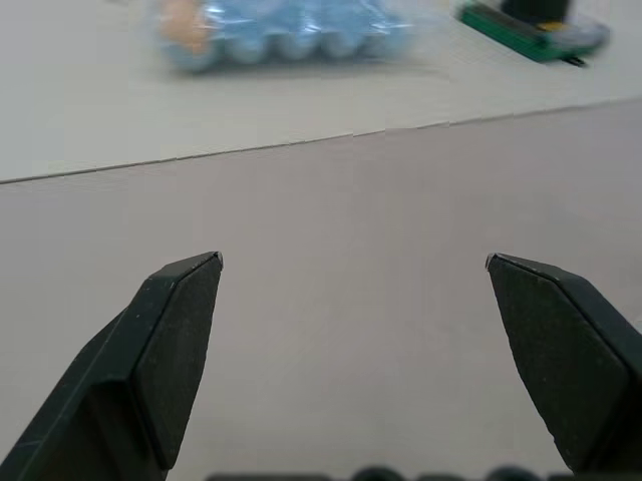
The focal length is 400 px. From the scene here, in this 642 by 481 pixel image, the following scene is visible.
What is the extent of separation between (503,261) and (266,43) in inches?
11.71

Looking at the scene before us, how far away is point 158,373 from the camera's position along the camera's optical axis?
0.064 m

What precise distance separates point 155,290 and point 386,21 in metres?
0.362

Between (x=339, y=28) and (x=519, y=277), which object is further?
(x=339, y=28)

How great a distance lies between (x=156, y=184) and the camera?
24.1 cm

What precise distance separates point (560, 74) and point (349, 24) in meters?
0.243

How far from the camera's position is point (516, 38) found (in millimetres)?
434

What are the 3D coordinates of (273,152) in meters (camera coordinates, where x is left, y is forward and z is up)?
(0.033, 0.274, 0.062)

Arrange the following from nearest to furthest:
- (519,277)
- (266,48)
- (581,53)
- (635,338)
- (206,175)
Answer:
(635,338) → (519,277) → (206,175) → (266,48) → (581,53)

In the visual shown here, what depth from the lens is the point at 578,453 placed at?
67 mm

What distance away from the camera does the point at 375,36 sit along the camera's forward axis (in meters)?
0.346

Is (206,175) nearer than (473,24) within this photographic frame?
Yes

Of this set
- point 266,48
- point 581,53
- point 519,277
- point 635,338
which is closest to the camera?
point 635,338

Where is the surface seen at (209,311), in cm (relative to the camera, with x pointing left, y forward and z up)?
(2.6, 9.2, -1.6)

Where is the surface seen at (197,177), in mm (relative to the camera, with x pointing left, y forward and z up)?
(78, 249, 41)

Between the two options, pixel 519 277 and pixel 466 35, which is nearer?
pixel 519 277

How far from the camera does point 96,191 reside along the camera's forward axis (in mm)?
233

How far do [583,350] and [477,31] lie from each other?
520mm

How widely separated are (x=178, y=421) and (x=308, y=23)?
0.341m

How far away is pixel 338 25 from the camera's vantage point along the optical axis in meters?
0.337

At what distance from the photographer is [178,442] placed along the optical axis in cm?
7.1

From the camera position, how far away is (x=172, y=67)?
35.0 centimetres

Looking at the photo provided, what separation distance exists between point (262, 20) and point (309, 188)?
181 mm
